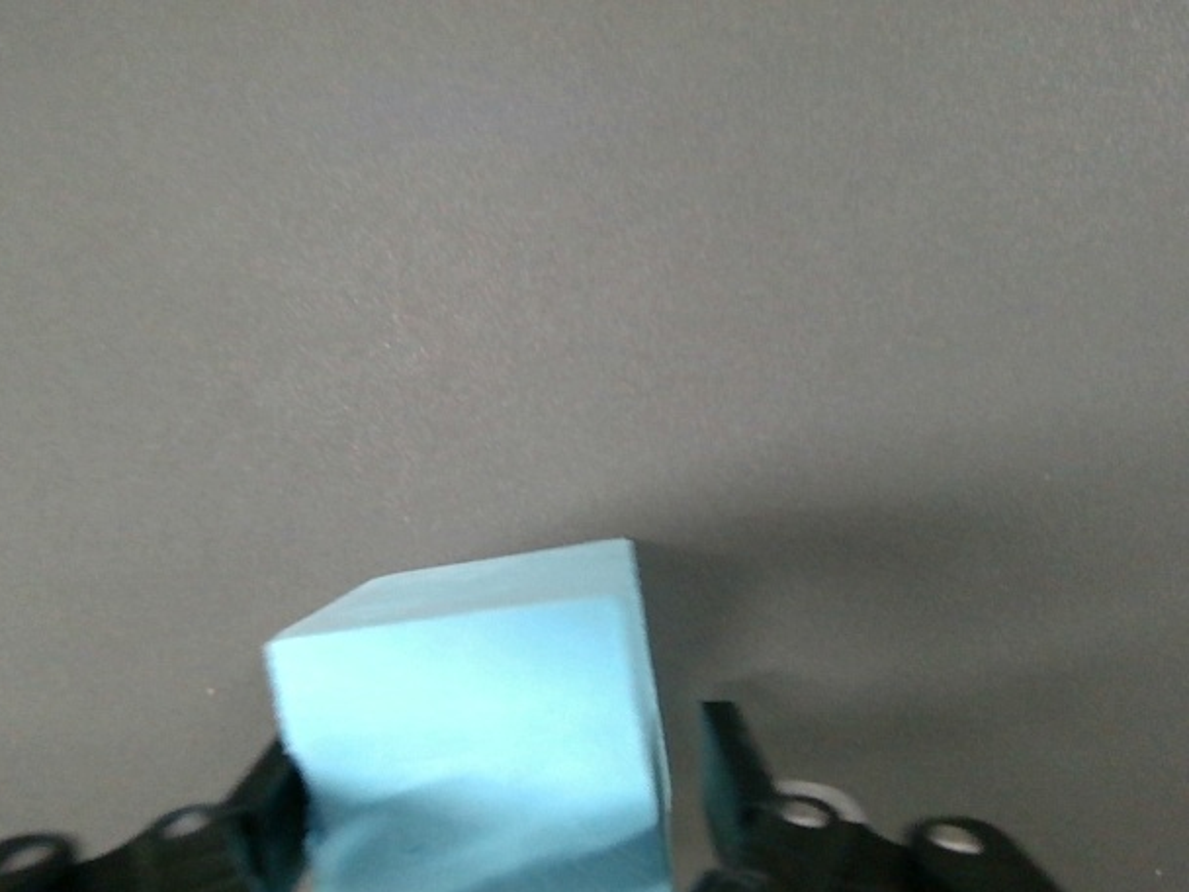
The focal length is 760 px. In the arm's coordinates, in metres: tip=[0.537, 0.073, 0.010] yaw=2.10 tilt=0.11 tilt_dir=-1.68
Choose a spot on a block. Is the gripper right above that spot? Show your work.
Block: at (478, 744)
Spot straight below the gripper: (521, 764)
Error right in the picture ≈ 0.001 m
Error up in the picture ≈ 0.021 m
Picture right, in the arm's axes = (cos(yaw), sin(yaw)) = (cos(2.10), sin(2.10)) = (-0.505, 0.863)
Picture up, in the arm's axes = (-sin(yaw), cos(yaw)) = (-0.863, -0.505)
Move = error right × picture right + error up × picture up = 0.001 × (-0.505, 0.863) + 0.021 × (-0.863, -0.505) = (-0.019, -0.010) m
Target = tip + move = (0.537, 0.073) + (-0.019, -0.010) = (0.518, 0.063) m
Length of the move = √((-0.019)² + (-0.010)²) = 0.021 m
Lined up (within 0.02 m)? 0.021 ≥ 0.02, so no
